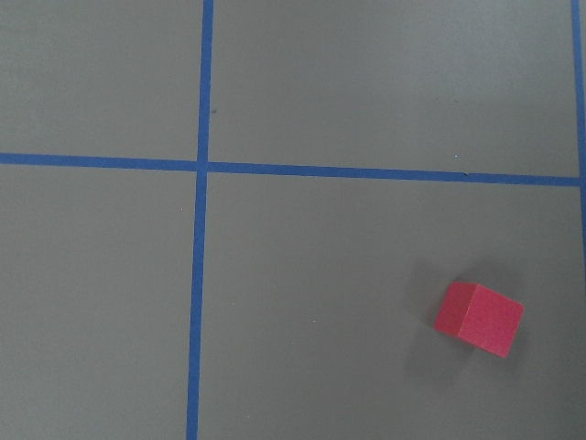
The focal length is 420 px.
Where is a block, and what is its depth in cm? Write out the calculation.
Location: (477, 315)
Edge pixels: (469, 342), (491, 290)
Apparent span = sqrt((491 - 469)**2 + (342 - 290)**2) = 56 px
Physical span ~ 5.1 cm
Distance from the camera = focal length * physical span / apparent span = 420 * 5.1 / 56 = 38.2 cm
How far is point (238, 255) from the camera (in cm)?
41.1
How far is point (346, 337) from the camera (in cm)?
41.4
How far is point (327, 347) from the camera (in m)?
0.412
